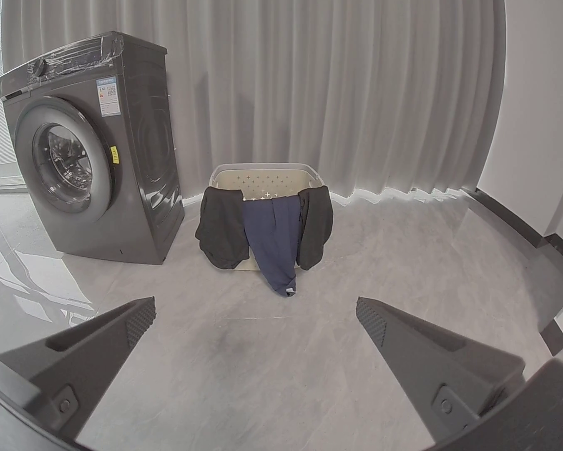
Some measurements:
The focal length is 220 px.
the spot at (342,244) z distance from camera: 102.9cm
the curtain located at (262,63) range from camera: 84.8cm
the spot at (310,323) camera depth: 69.2cm
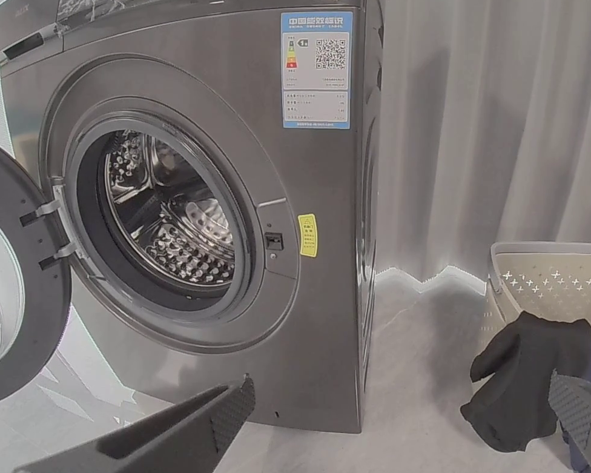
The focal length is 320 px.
the drum located at (173,215) z distance from camera: 80.9cm
the spot at (293,10) range from camera: 25.4cm
the spot at (285,126) camera depth: 31.2cm
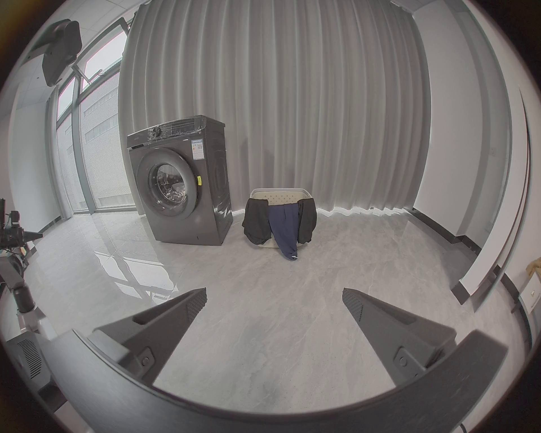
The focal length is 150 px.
the basket located at (280,197) z distance from camera: 108.5cm
the spot at (277,326) range from camera: 53.5cm
the spot at (261,318) camera depth: 56.7cm
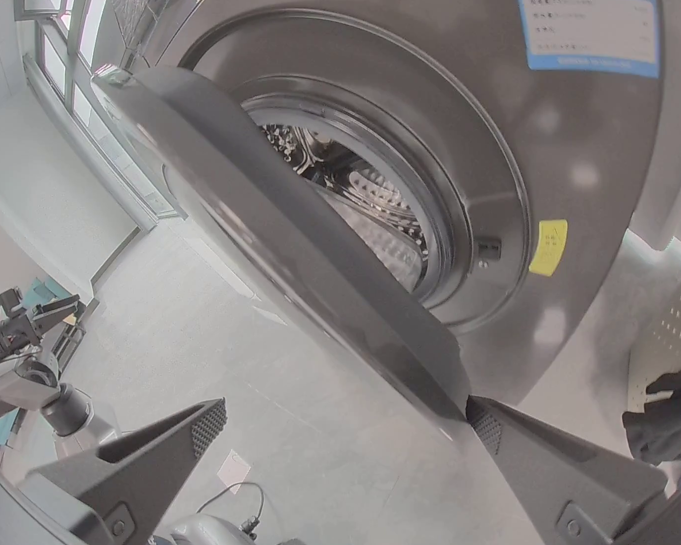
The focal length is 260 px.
the drum located at (347,190) z distance from camera: 63.6cm
the spot at (553,243) range from camera: 14.9cm
the spot at (214,274) camera depth: 134.8cm
